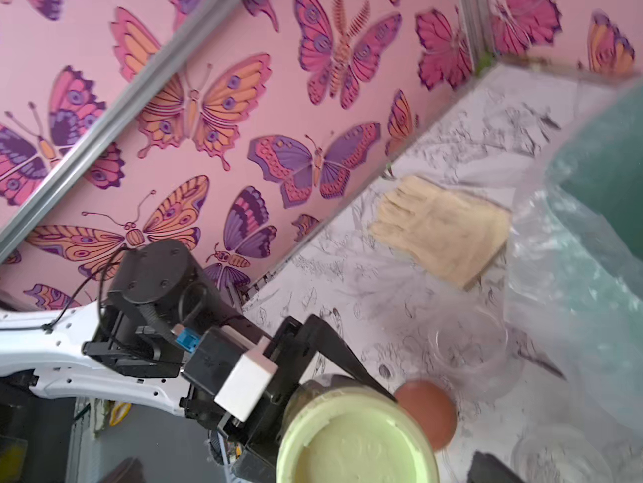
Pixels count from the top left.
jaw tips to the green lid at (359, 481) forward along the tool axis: 0.05 meters.
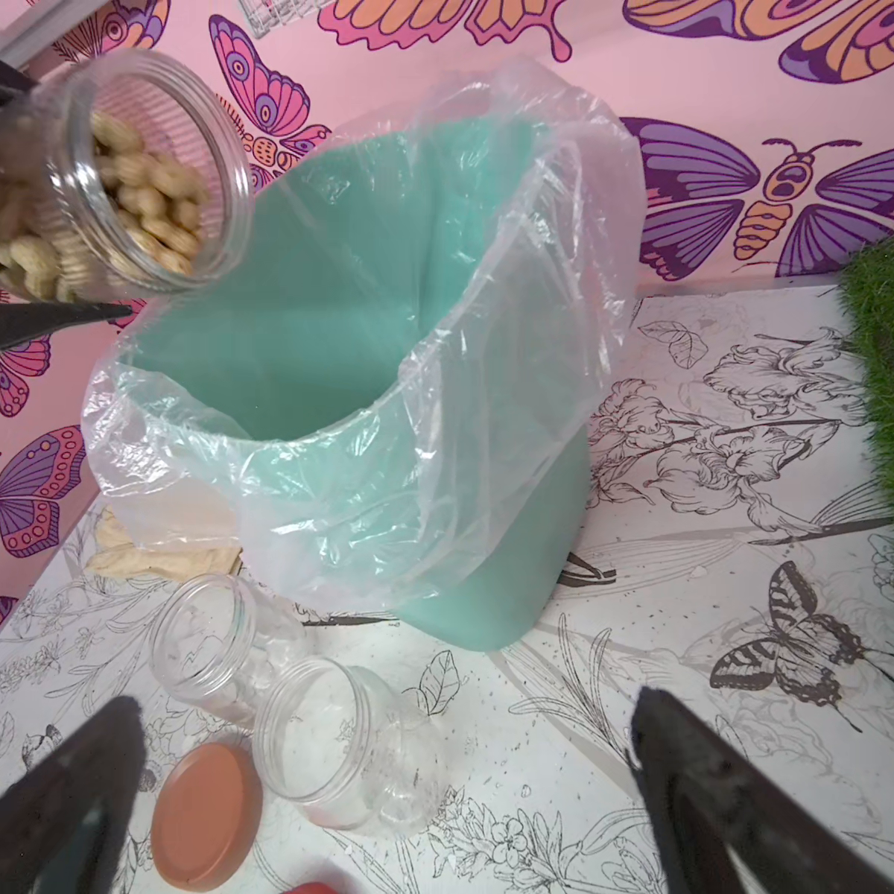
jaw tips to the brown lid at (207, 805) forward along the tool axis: 0.15 meters.
